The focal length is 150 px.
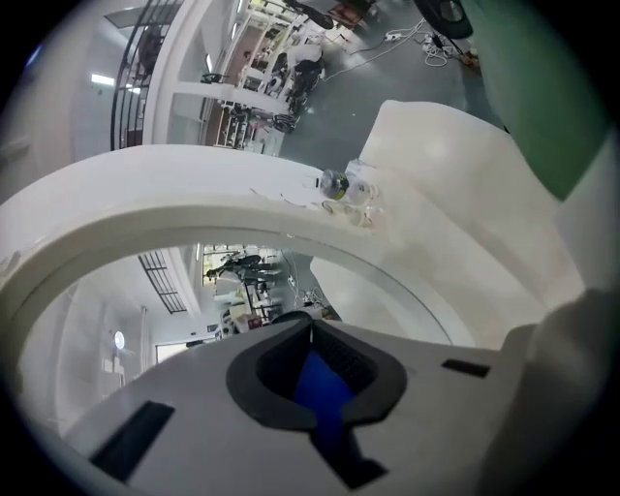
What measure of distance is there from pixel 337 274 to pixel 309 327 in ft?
1.857

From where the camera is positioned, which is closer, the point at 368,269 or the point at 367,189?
the point at 368,269

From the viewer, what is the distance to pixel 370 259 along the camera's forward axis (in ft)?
0.809

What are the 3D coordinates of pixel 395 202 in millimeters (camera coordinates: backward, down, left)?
(-335, -114, -219)

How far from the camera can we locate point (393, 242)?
33.6cm

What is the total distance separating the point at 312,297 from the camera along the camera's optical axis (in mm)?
2293

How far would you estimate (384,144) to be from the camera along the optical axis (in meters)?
0.399

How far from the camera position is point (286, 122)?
89.57 inches

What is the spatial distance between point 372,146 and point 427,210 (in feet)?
1.075

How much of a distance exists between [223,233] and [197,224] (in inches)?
1.53

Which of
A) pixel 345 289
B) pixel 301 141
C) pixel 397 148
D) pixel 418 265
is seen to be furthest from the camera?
pixel 301 141

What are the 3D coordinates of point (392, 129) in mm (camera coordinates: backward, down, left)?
(-362, -387, -270)

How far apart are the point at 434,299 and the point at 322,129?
7.686 feet

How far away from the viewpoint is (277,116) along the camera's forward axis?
221.5 cm

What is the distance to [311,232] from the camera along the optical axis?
0.763 feet

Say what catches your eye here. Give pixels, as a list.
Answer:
- cloth (322, 393)

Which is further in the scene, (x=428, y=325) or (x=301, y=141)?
(x=301, y=141)

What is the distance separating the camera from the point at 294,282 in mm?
2841
